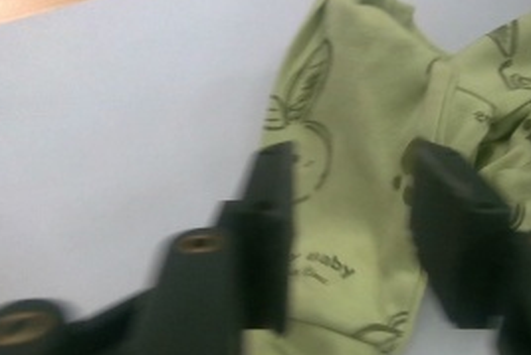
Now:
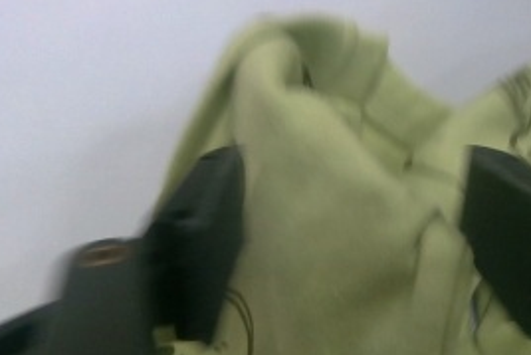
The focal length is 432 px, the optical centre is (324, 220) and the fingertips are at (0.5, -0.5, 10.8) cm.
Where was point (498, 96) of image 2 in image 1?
[487, 41]
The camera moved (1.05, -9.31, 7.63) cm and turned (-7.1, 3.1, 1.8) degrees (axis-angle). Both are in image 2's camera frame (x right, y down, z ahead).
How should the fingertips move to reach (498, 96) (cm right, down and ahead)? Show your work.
Same point in image 1: (487, 41)
Lens distortion: small
With the camera's turn undone = (487, 41) rotated by (7.1, -3.1, -1.8) degrees = (463, -26)
Disparity in y = -26 - 96 = -122 px
Pixels from centre = -26 - 220 = -246 px
Depth = (focal length * move down - pixels from centre * move ahead) / disparity = (432 * (-9.31) - (-246) * 7.63) / (-122) = (-4021.92 - (-1876.98)) / (-122) = -2144.94 / (-122) = 17.6 cm
Right of the camera = (x - centre x) * depth / focal length = (498 - 324) * 17.6 / 432 = 7.1 cm
Down from the camera = (y - centre y) * depth / focal length = (96 - 220) * 17.6 / 432 = -5.1 cm
From the fingertips = (right, down, depth) - fingertips = (7.1, -5.1, 17.6) - (0.5, -0.5, 10.8) = (6.6, -4.6, 6.8) cm
Is that point where the fingertips would close? no
